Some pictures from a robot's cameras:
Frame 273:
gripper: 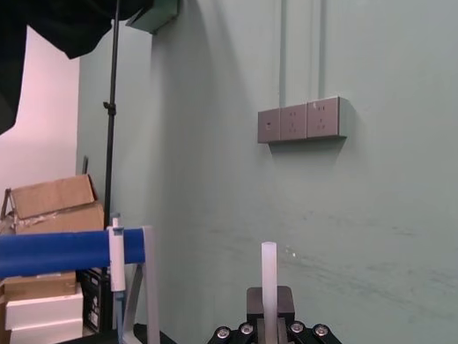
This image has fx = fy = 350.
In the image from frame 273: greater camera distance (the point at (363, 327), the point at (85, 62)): The point at (85, 62)
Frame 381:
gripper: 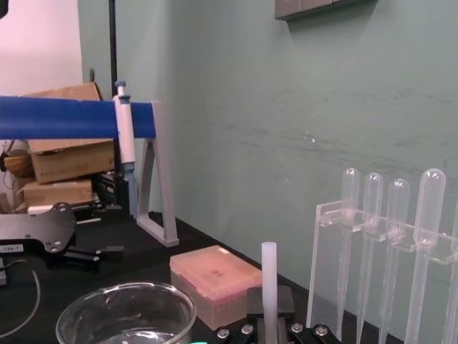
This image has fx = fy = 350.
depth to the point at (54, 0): 2281 millimeters
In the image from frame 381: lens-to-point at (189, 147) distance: 1328 millimeters
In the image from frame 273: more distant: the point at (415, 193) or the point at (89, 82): The point at (89, 82)
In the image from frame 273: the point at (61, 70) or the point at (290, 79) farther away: The point at (61, 70)
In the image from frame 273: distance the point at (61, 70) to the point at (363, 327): 2526 millimeters
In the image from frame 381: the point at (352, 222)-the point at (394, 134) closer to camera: The point at (352, 222)
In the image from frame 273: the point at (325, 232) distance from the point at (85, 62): 2248 millimeters
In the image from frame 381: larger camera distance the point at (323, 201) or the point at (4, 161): The point at (4, 161)
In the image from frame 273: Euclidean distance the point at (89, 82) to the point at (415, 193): 2236 millimeters
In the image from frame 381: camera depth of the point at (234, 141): 1089 millimeters
